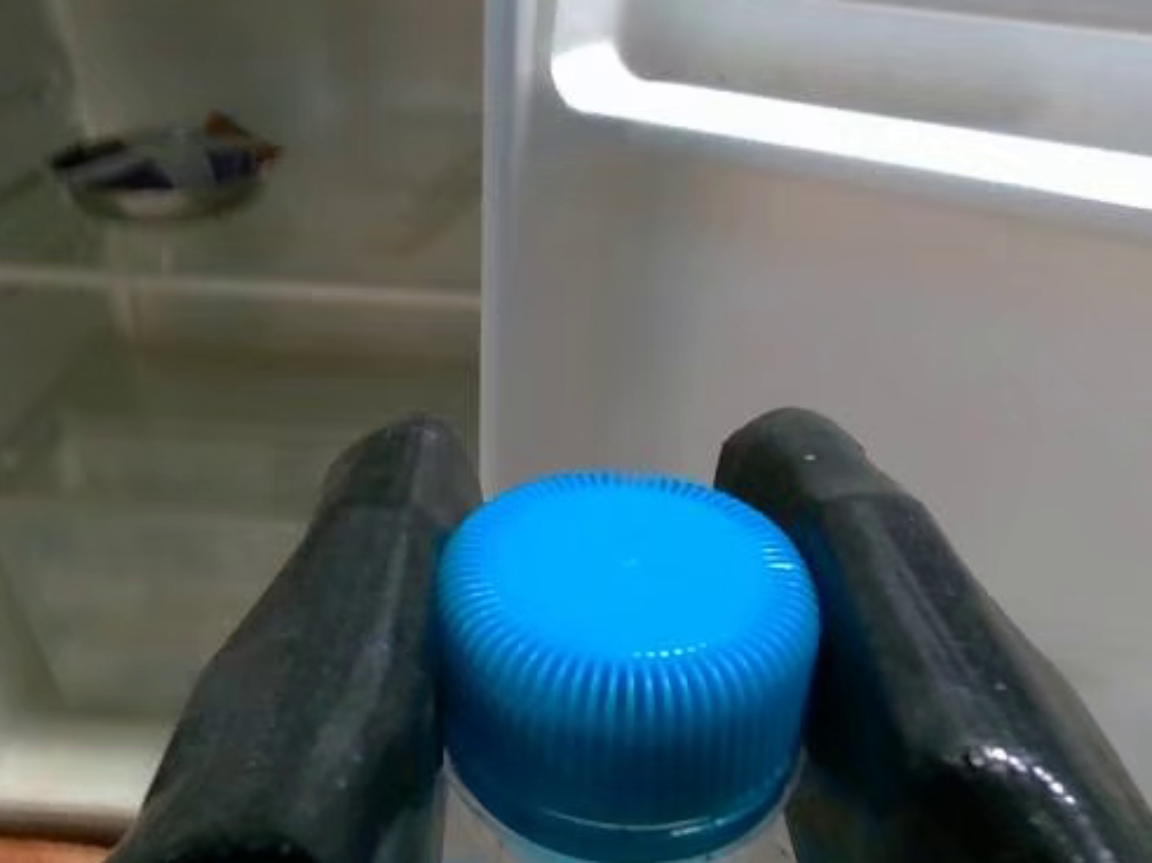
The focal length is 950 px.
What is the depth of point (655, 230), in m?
0.338
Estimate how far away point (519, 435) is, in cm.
35.9
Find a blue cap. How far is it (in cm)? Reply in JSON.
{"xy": [627, 617], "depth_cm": 6.7}
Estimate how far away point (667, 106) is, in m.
0.272
